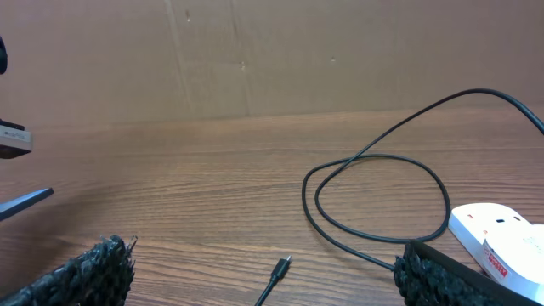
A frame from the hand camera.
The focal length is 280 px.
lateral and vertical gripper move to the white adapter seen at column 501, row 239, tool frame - right 8.1 inches, then down 3.9 inches
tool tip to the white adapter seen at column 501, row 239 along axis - 4.7 inches
